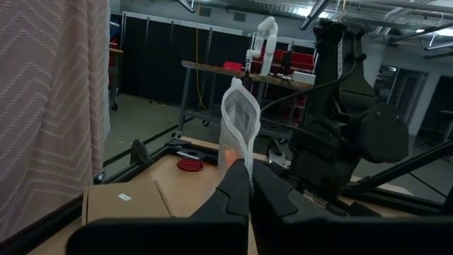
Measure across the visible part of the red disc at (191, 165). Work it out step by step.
Real span ~ 6.2 cm
Endpoints: (177, 165), (202, 165)
Span in pixels = 202 - 177 = 25 px
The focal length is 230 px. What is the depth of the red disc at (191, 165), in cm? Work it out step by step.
Depth = focal length * real span / span in pixels = 230 * 6.2 / 25 = 57.0 cm
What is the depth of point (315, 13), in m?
4.329
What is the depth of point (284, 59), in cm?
350.2
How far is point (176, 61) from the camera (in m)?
4.355
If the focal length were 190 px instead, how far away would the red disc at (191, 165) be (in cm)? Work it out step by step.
Depth = focal length * real span / span in pixels = 190 * 6.2 / 25 = 47.1 cm
